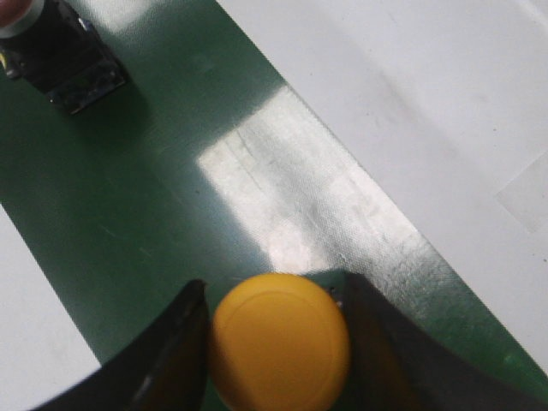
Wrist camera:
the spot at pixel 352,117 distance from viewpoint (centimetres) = 27
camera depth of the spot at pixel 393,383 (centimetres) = 8
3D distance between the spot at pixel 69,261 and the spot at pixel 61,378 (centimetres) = 10
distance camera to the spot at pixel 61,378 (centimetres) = 26
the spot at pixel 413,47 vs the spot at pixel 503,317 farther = spot at pixel 413,47
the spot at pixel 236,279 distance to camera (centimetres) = 19
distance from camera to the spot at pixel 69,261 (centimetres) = 20
